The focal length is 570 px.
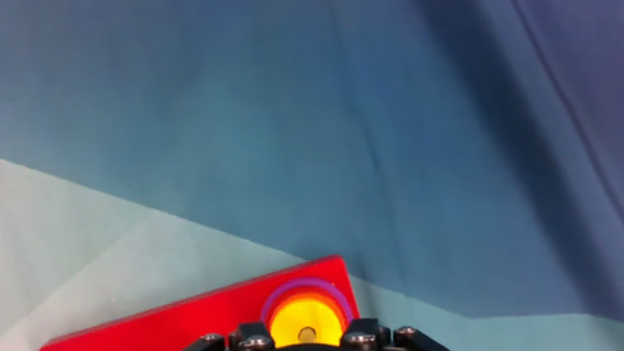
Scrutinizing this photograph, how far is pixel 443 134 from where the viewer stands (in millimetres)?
337

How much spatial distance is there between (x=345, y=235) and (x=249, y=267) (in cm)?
5.9

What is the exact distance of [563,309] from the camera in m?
0.35

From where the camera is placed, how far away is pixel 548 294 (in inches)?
13.60

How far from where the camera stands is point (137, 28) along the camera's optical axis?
326 millimetres

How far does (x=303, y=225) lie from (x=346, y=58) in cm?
10.0

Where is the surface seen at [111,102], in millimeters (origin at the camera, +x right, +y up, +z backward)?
(-114, 41, -328)

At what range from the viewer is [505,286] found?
1.129ft

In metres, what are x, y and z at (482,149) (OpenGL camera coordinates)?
(0.100, 0.015, -0.339)

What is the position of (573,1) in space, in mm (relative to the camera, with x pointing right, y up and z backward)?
(151, 100, -336)

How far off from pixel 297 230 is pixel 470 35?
0.15 metres

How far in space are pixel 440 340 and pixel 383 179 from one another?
0.10 m

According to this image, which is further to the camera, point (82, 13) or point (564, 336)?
point (564, 336)

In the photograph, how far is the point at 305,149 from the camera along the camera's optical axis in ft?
1.10

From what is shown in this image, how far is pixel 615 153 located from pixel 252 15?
22.7cm

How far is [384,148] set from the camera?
33.6 centimetres

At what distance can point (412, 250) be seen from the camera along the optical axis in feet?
1.12

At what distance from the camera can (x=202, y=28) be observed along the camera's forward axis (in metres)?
0.33

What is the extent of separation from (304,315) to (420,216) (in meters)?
0.09
